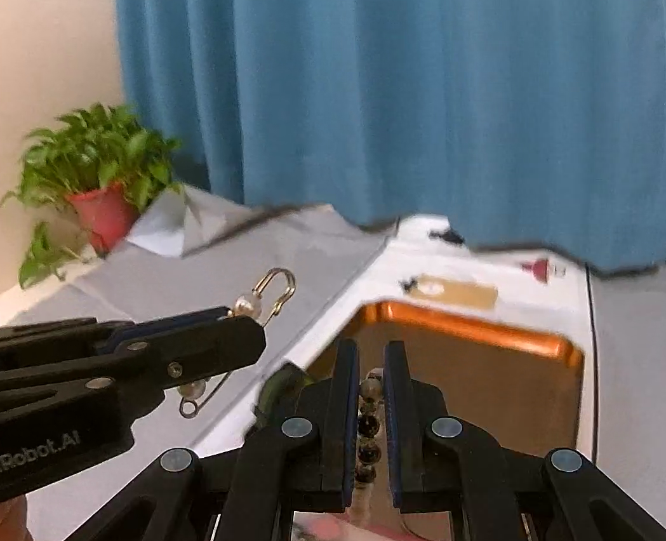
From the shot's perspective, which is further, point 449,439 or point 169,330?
point 169,330

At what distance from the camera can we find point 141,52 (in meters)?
0.74

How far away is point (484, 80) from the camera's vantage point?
0.43 meters

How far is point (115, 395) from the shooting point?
8.2 cm

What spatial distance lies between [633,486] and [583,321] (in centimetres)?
22.9

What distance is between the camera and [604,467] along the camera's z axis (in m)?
0.22

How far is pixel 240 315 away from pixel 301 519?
18.8 centimetres

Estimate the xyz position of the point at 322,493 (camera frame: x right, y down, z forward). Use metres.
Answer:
(-0.003, 0.044, 0.068)

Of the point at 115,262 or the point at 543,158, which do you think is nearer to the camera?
the point at 543,158

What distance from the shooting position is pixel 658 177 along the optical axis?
350mm

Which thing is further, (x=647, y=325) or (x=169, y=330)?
(x=647, y=325)

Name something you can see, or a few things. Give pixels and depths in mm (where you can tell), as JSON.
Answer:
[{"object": "potted plant", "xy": [103, 180], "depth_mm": 552}, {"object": "beaded bracelet", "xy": [367, 437]}, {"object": "blue pleated curtain", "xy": [430, 28], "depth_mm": 490}]

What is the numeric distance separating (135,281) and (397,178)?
1.559ft

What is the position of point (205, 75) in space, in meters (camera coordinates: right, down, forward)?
(-0.252, -0.366, 0.655)

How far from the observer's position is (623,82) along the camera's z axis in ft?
1.06

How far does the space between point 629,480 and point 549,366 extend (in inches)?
6.03

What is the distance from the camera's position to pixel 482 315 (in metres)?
0.43

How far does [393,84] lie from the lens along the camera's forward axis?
552 millimetres
